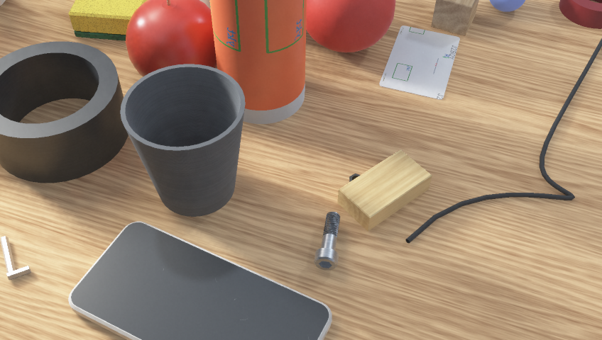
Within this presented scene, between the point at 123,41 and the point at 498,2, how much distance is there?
340 millimetres

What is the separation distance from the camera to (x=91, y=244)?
0.459 meters

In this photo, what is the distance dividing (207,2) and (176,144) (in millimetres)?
171

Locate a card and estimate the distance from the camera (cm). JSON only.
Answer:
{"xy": [420, 62], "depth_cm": 58.3}

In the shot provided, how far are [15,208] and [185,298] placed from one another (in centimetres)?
15.1

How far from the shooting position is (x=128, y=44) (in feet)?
1.725

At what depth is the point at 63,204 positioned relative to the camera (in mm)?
481

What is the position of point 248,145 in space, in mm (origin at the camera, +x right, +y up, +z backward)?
(-41, 19, -520)

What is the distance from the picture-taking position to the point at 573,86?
564 mm

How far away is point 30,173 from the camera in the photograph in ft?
1.596

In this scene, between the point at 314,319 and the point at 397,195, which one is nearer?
the point at 314,319

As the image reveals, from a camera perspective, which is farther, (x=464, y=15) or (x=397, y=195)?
(x=464, y=15)

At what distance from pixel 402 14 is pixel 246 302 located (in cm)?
33.3

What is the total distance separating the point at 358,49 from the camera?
571mm

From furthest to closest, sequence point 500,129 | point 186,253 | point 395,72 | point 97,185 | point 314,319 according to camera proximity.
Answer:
point 395,72
point 500,129
point 97,185
point 186,253
point 314,319

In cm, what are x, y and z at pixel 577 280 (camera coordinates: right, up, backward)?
(18.2, -7.3, -44.5)

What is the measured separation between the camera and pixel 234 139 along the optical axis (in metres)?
0.428

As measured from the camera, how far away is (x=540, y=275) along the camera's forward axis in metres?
0.447
